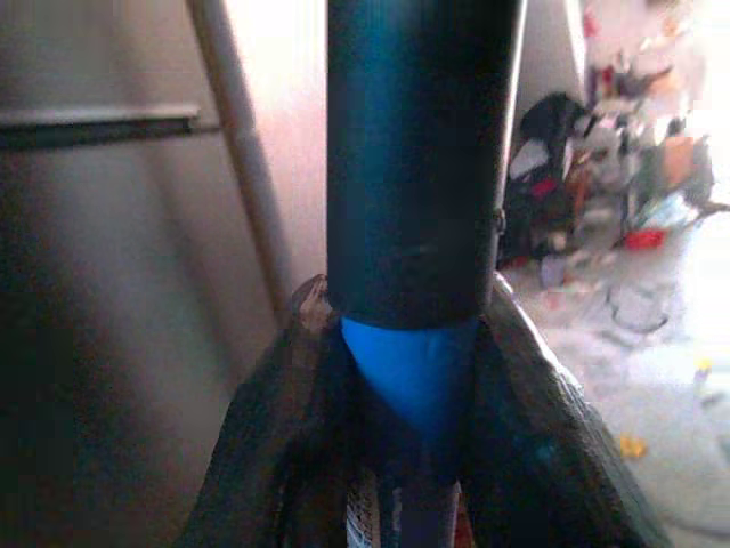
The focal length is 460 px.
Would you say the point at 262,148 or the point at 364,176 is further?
the point at 262,148

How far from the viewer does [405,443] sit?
7.0 cm

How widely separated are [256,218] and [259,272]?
0.116 metres

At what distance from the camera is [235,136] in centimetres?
91.5

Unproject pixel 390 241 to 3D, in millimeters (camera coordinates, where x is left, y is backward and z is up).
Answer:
(-3, -59, 3)

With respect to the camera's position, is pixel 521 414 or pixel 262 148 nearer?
pixel 521 414

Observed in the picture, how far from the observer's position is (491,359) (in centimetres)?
6.7

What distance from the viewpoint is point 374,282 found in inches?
2.41

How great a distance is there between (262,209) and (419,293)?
967 millimetres

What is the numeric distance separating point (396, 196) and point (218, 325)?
901mm

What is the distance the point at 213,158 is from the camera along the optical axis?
2.977 ft

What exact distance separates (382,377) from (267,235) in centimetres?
98.0

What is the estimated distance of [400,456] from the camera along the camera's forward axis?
0.233ft

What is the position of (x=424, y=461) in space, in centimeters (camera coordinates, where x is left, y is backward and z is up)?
(-0.9, -7.2, -3.0)

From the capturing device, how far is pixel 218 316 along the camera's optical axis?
906 millimetres

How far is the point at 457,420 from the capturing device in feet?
0.228

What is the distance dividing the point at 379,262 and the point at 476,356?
0.072ft

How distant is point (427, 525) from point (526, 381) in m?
0.034

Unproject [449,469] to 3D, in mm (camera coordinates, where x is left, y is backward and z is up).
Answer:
(-14, -74, -32)

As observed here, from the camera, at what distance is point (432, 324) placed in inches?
2.44
